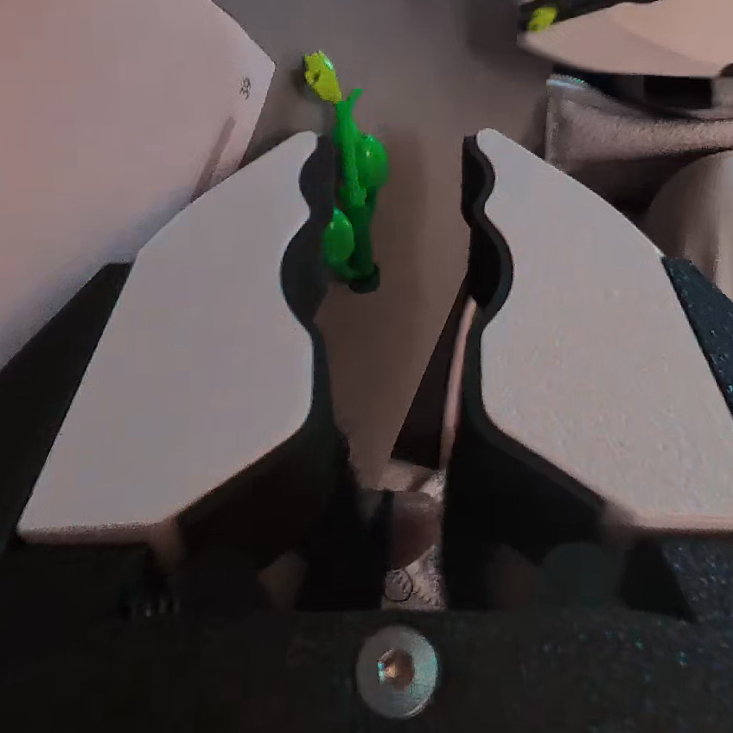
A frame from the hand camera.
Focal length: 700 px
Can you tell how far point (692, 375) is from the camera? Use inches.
3.1in

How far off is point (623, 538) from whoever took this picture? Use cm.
6.8cm

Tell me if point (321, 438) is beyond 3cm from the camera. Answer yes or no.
yes

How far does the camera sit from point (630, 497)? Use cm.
6.9cm

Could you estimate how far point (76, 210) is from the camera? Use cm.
10.3cm

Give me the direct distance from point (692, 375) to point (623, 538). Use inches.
0.9in

